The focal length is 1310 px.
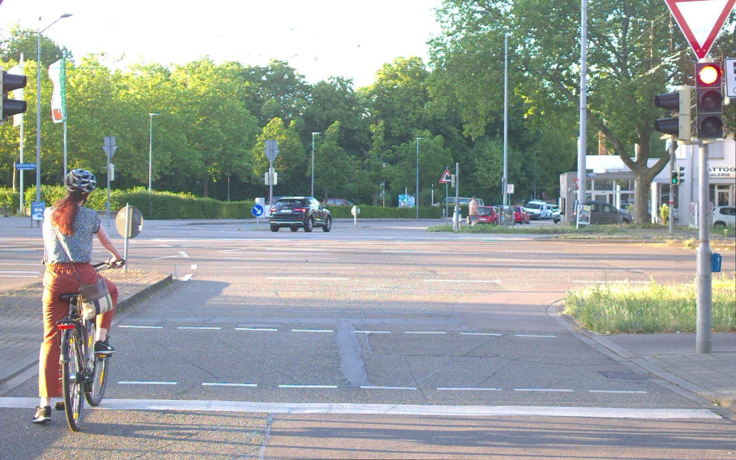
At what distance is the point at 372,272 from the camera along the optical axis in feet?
87.7

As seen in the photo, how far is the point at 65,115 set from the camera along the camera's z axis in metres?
78.8

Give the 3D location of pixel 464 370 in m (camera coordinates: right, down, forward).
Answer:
(0.96, 1.41, 12.83)

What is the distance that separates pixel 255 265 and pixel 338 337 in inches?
526

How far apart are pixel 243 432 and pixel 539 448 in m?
2.02

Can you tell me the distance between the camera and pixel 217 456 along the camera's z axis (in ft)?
27.0

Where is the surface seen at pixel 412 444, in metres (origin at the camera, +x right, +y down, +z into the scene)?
(0.31, 1.46, 8.83)

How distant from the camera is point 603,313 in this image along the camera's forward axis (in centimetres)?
1714

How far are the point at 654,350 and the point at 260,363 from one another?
470 centimetres

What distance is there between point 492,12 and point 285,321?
51284mm

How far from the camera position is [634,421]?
9.92m

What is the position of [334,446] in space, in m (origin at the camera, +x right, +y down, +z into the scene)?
(-0.20, 1.44, 8.62)

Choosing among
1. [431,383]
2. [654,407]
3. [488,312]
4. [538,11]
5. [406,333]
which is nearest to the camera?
[654,407]

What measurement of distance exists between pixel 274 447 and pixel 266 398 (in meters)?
2.22

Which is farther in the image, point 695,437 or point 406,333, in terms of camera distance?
point 406,333

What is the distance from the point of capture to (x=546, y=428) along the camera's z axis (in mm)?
9453

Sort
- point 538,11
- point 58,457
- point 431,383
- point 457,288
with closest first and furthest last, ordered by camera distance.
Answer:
point 58,457
point 431,383
point 457,288
point 538,11

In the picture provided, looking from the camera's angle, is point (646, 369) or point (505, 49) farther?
point (505, 49)

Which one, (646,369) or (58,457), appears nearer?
(58,457)

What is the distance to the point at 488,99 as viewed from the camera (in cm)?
7069

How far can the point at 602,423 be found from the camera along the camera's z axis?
969 cm

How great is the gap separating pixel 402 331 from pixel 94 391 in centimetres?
724

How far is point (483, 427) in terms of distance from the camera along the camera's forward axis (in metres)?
9.43
